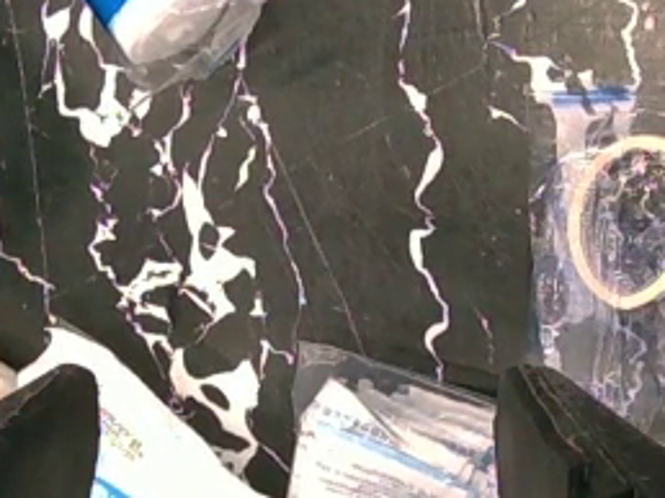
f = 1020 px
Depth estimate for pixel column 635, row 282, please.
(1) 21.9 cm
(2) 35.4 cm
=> 1
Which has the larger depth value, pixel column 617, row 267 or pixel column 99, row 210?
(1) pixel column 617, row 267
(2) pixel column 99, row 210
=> 2
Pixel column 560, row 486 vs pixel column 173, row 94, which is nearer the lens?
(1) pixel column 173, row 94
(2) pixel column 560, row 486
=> 2
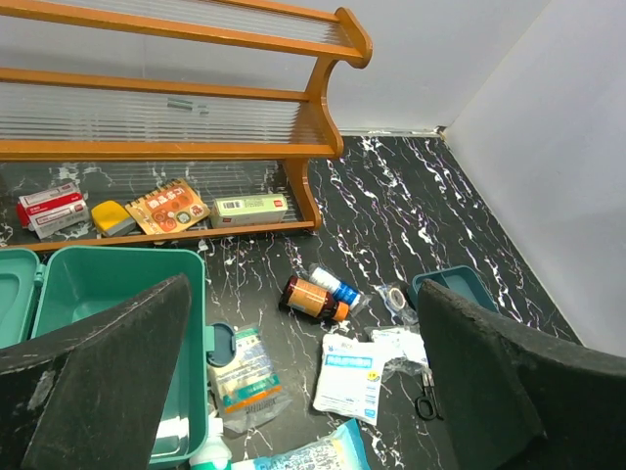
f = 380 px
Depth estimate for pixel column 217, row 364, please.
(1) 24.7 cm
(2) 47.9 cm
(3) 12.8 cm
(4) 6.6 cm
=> 2
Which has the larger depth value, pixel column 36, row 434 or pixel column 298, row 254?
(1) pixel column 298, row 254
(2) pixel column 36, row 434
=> 1
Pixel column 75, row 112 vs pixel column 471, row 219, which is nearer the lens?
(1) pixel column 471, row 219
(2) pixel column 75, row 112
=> 2
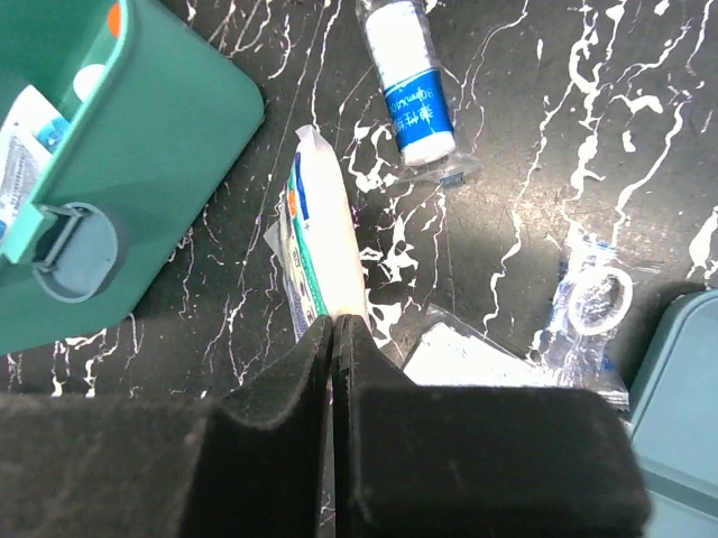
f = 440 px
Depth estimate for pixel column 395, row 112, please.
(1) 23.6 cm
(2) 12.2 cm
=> 1
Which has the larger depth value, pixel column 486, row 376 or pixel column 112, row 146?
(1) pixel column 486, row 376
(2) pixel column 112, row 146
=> 1
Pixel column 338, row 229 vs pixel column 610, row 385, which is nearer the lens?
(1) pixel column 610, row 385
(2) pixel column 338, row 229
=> 2
